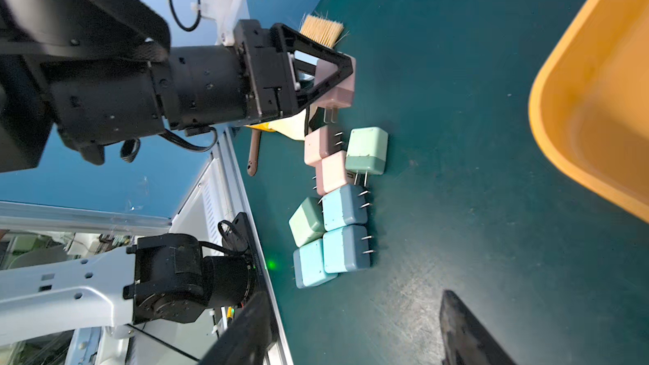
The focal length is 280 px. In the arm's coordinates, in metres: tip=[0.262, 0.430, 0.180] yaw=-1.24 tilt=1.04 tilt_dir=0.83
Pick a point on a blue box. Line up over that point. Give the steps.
Blue box: at (343, 213)
Where the gripper would land: (491, 299)
Gap right in the image ≈ -0.128 m
Gap up in the image ≈ 0.075 m
Image right, in the arm's axes = (cos(yaw), sin(yaw)) = (cos(-1.24), sin(-1.24)) = (0.325, -0.946)
Image up, in the arm's axes = (-sin(yaw), cos(yaw)) = (0.946, 0.325)
Move = gap right × image right + gap up × image up = -0.128 × (0.325, -0.946) + 0.075 × (0.946, 0.325) = (0.029, 0.145) m
New position = tip + move = (0.262, 0.430) + (0.029, 0.145) = (0.291, 0.575) m
Length of the move = √(0.029² + 0.145²) = 0.148 m
Already lined up (within 0.02 m)? 0.148 ≥ 0.02, so no
